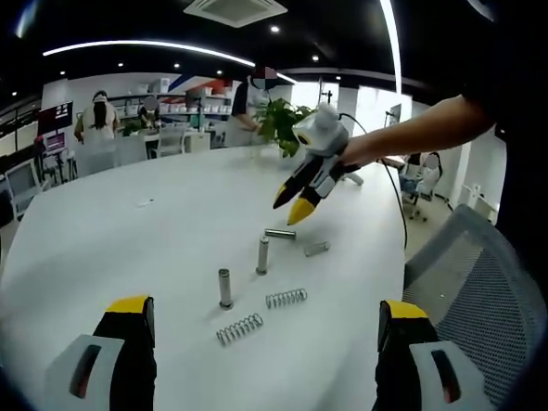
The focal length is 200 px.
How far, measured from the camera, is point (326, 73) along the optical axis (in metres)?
4.582

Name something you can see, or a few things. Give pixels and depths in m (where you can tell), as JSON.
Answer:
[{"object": "grey mesh chair", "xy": [480, 287]}, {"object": "pins", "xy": [223, 288], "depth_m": 0.194}]

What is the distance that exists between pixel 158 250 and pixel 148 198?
0.264 meters

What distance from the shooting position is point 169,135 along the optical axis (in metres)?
2.469

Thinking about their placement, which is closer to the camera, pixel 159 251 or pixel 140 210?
pixel 159 251

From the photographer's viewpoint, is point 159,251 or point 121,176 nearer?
point 159,251

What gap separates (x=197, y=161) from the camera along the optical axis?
92.2 cm

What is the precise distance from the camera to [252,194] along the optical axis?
0.560 m

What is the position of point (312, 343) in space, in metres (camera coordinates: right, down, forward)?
(0.042, 0.148, 0.170)

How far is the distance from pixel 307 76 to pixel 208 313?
628.8cm

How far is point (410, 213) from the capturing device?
9.146 ft

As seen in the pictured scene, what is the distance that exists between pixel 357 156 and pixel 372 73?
5.415 meters

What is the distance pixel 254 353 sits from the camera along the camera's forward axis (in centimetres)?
15.4

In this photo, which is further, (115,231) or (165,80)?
(165,80)

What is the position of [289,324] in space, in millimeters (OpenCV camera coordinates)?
(18, 135, 194)

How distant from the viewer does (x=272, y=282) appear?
10.08 inches

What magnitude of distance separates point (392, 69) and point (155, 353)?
549.8cm

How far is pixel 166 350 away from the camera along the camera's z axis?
0.137 metres
